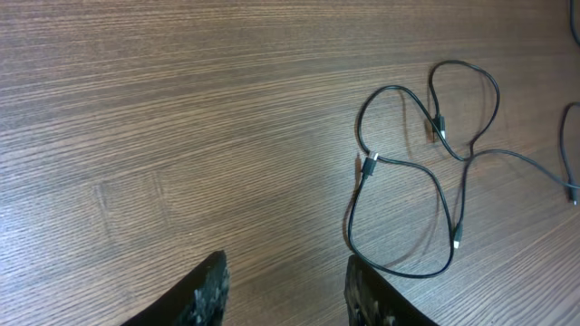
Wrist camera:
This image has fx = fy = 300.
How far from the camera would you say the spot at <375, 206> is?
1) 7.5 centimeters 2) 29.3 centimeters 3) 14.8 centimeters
2) 29.3 centimeters
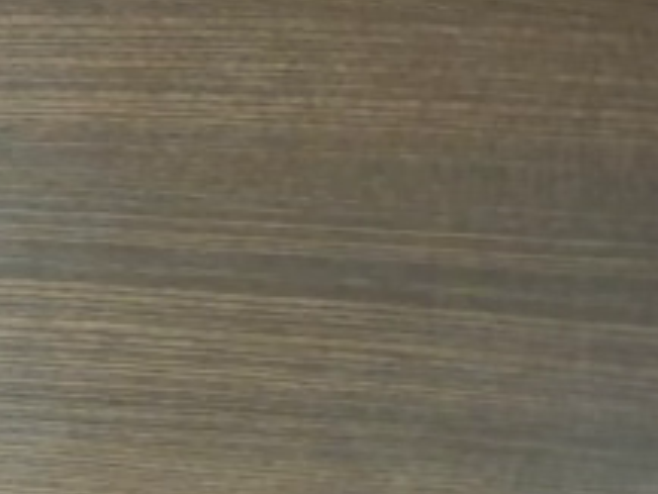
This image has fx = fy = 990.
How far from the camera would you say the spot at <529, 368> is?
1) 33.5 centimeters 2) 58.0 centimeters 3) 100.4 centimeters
1) 33.5 centimeters
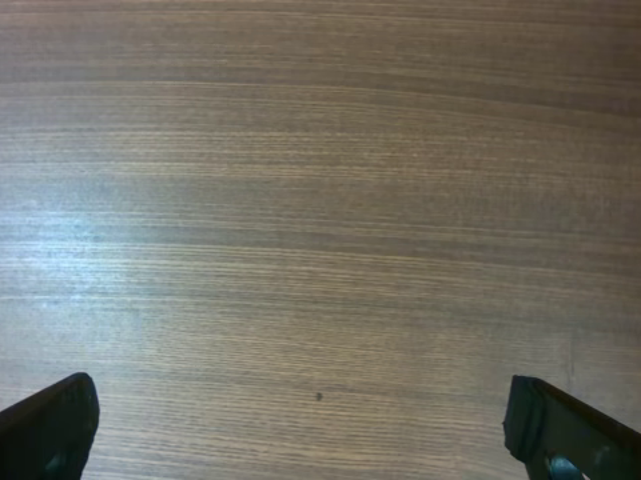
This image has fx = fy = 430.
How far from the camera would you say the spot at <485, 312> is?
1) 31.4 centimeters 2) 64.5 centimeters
1) 31.4 centimeters
